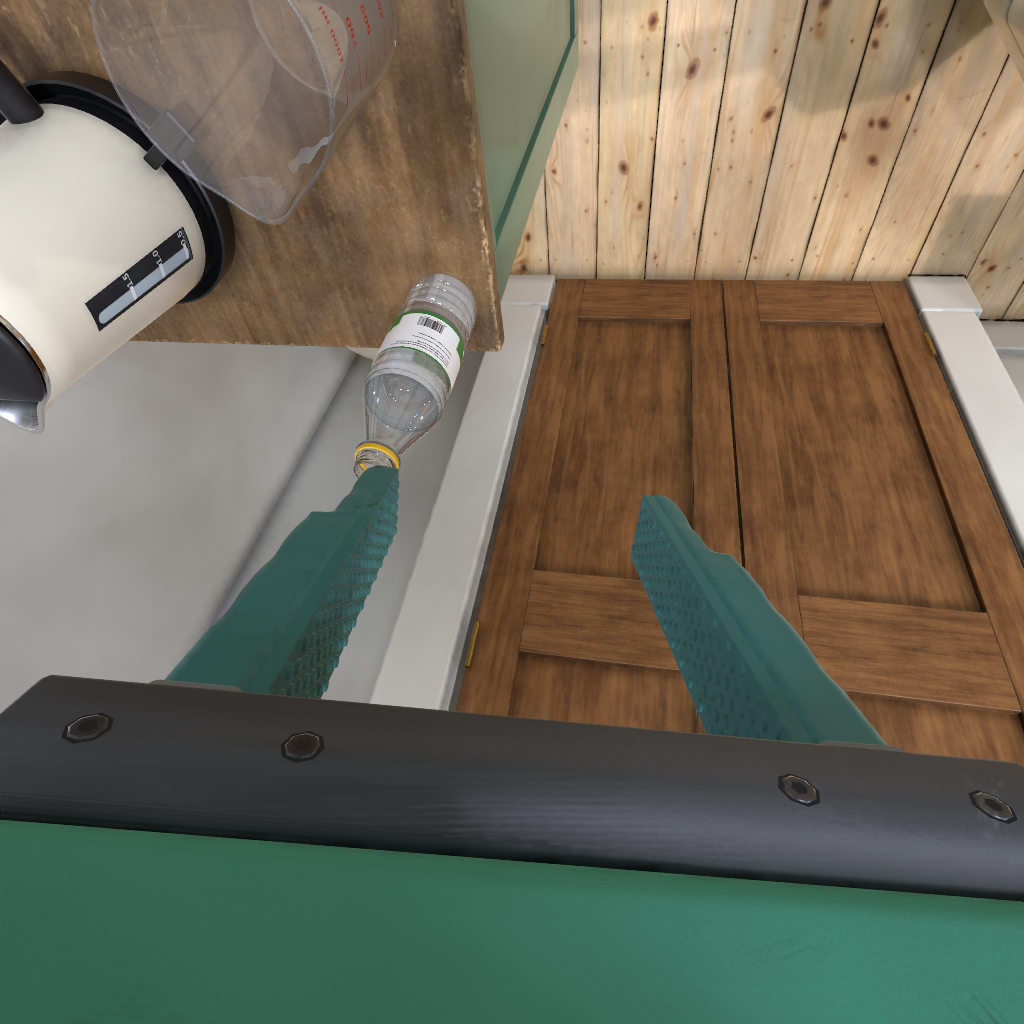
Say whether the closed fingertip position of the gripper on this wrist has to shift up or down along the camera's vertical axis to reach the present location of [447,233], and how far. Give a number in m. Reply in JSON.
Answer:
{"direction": "up", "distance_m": 0.230}

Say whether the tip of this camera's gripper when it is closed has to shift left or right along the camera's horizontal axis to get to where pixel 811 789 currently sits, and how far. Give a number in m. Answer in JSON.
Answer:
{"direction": "right", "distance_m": 0.033}

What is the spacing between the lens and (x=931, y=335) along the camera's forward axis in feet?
3.940

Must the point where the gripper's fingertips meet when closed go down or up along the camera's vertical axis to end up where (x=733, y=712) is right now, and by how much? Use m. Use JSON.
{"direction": "down", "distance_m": 0.039}

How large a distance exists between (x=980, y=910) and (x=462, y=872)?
51 mm

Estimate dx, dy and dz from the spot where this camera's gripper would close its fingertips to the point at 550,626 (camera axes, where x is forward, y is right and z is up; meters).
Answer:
(0.665, 0.054, -0.167)

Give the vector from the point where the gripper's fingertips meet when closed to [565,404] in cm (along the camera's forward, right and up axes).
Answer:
(98.5, 10.4, 21.5)

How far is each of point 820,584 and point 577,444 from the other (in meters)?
0.469

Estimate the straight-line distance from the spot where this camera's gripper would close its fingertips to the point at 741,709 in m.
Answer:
0.109

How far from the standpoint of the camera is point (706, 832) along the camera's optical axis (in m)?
0.064

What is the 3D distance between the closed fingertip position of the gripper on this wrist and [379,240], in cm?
39.6

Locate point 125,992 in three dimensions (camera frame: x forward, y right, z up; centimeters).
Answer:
(4.4, -2.8, -3.5)

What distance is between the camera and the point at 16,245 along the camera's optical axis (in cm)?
37.6

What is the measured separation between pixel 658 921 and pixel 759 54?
140.4cm

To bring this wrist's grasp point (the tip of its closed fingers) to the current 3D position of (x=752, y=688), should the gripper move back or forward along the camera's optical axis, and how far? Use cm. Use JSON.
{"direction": "back", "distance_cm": 9.6}

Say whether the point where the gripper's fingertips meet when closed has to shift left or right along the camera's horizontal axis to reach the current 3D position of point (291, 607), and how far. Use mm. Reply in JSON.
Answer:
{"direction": "left", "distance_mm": 44}

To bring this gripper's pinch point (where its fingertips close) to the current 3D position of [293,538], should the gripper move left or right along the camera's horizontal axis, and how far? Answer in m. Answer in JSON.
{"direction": "left", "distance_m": 0.054}

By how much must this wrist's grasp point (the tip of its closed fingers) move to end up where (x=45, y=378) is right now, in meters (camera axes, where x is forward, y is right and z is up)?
(0.190, -0.312, 0.089)

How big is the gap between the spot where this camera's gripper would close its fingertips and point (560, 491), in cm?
84.7

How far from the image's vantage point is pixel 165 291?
0.480m
